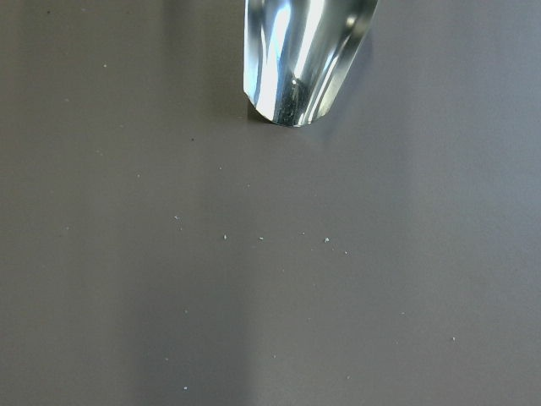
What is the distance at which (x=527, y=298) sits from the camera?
0.30 metres

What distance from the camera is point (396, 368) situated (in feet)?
0.99

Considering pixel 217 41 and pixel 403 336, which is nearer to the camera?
pixel 403 336

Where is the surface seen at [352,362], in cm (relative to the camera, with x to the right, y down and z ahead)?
(6.3, 12.5, 30.4)

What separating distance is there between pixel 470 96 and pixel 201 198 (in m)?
0.23

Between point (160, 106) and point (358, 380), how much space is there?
271 mm

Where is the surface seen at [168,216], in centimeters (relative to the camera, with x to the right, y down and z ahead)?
(-8.4, 1.2, 31.8)

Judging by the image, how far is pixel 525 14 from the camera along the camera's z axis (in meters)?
0.32

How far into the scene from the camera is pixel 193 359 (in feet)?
1.01

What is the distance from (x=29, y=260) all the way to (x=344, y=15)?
318mm

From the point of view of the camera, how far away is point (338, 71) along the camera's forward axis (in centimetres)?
30.2

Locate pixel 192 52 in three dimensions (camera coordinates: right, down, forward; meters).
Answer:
(-0.066, -0.125, 0.327)

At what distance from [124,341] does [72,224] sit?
10.4 cm

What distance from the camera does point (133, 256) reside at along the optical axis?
316 mm

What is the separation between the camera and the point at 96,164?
0.32 metres

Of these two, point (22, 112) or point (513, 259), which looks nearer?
point (513, 259)

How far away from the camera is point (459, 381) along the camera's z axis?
300 millimetres

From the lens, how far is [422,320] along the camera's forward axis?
0.997 ft

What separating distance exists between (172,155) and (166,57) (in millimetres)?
83

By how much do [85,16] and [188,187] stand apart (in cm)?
17.3
